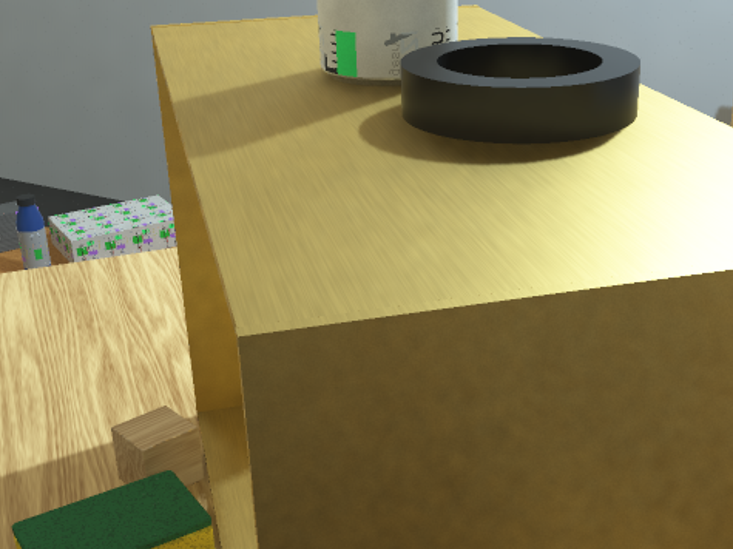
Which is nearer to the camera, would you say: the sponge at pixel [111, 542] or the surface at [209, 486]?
the sponge at pixel [111, 542]
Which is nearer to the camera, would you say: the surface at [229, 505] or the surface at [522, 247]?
the surface at [522, 247]
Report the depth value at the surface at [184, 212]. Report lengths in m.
~0.780 m
